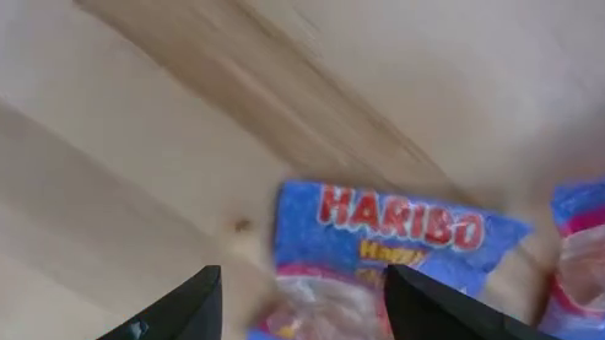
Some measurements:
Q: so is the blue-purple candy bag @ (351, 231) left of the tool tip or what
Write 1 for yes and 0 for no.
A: 0
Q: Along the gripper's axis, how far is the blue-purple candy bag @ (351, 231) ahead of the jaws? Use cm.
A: 1.7 cm
